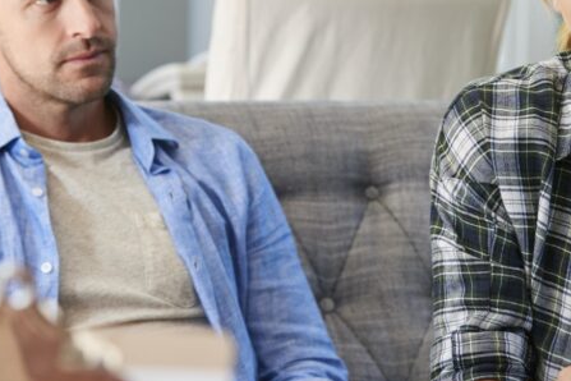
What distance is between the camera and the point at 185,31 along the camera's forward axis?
5.18 metres

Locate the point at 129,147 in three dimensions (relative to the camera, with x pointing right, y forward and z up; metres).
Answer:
(-0.20, 1.99, 0.06)

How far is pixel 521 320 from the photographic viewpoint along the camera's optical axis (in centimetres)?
169

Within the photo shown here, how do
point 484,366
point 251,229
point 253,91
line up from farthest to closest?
point 253,91
point 251,229
point 484,366

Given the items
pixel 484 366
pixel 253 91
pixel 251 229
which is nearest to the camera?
pixel 484 366

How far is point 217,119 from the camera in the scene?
2152 millimetres

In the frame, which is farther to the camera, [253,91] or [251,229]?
[253,91]

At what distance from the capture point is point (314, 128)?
217 cm

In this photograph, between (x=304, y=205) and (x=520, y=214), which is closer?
(x=520, y=214)

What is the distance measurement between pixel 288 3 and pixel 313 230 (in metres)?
0.73

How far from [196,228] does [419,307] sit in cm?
39

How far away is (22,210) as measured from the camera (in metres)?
1.87

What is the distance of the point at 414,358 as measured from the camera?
211 cm

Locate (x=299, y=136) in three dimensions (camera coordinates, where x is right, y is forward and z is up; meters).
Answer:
(0.02, 2.16, 0.08)

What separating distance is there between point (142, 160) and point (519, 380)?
564mm

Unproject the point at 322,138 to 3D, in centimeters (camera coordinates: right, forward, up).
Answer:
(5, 216, 7)

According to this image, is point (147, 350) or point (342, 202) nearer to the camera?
point (147, 350)

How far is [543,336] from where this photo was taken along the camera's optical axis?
1691 millimetres

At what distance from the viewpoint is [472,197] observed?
1722 mm

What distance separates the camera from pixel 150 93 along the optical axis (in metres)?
3.91

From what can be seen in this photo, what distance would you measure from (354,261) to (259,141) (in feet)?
0.70

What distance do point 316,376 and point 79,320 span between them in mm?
292

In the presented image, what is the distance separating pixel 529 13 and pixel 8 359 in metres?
4.51
